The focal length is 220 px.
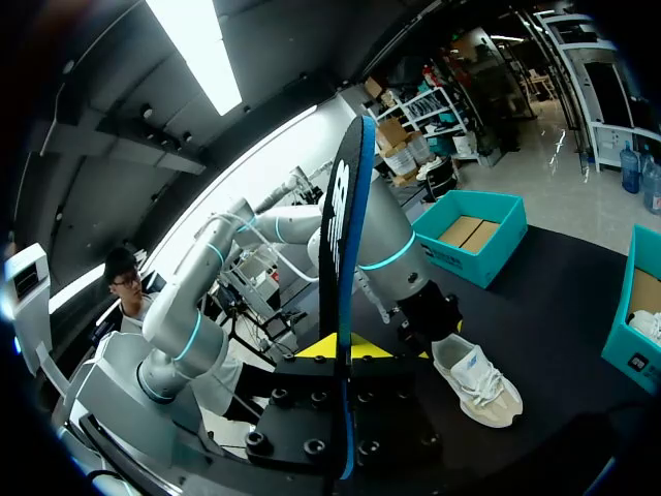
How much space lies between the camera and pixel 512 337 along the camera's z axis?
1.257 feet

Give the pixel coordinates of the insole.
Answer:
(341,238)

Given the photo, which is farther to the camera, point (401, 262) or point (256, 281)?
point (256, 281)

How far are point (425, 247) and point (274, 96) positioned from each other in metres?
4.965

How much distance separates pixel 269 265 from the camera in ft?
12.858

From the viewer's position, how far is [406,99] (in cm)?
306.0

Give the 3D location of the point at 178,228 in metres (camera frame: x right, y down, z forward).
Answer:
(-3.855, -0.594, 3.913)

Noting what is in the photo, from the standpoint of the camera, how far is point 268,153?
4.072 m

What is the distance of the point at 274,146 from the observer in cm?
406.6

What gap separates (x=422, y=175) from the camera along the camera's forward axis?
158.0 centimetres

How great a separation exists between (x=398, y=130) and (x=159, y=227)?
5.315 m

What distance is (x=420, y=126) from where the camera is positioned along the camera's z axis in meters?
3.449

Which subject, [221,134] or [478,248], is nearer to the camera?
[478,248]

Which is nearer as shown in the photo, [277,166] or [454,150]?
[454,150]

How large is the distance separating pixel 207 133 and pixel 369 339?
468.0cm

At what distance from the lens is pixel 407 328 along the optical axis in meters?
0.386

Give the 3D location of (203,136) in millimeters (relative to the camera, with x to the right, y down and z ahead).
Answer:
(-2842, -2371, 3220)

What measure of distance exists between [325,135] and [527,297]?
4771 millimetres
